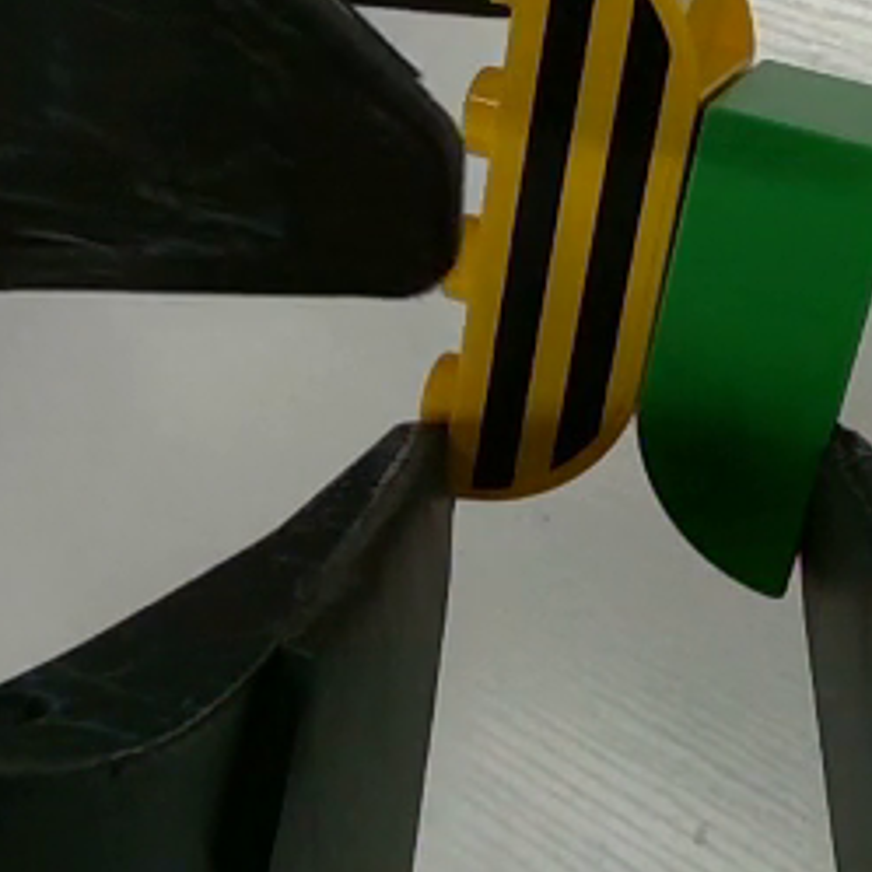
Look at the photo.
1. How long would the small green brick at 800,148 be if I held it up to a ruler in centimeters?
approximately 4.8 centimetres
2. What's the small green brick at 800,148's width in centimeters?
approximately 1.8 centimetres
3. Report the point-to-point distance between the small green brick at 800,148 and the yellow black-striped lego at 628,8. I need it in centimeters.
approximately 2.0 centimetres
